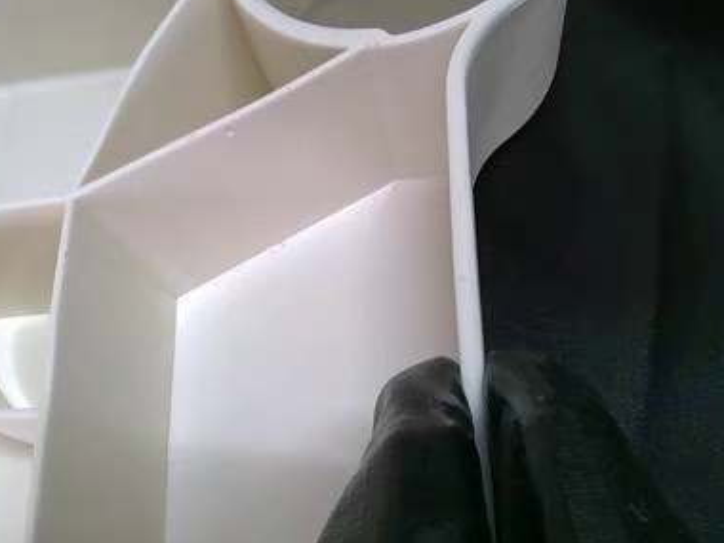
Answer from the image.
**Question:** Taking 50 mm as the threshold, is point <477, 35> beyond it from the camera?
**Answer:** yes

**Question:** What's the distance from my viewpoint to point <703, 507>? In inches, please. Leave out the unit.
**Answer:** 4.4

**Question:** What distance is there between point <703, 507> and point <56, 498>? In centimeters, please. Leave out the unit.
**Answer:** 9.6

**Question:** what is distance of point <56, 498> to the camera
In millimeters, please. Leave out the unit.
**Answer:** 112

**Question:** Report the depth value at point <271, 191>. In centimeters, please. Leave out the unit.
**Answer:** 13.7

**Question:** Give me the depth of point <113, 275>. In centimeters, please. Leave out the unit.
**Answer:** 13.6

